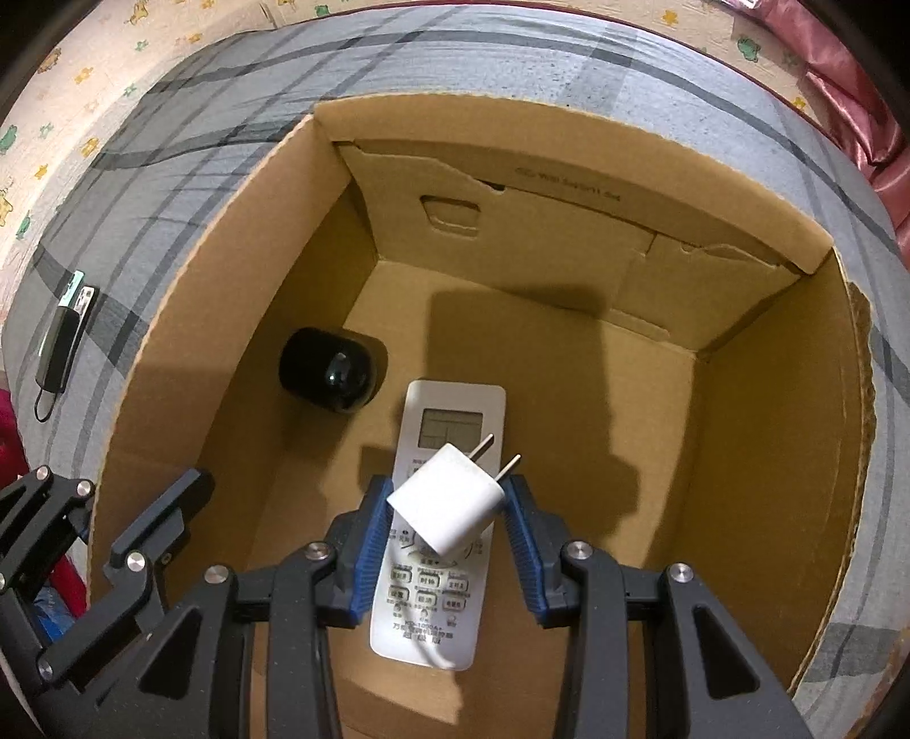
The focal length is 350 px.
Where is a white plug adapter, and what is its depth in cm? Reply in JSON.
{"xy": [447, 507], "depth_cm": 10.4}
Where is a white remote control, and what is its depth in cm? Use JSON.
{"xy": [438, 569], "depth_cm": 13.4}
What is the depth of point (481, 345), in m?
0.182
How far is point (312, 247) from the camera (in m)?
0.141
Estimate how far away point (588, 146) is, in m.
0.087
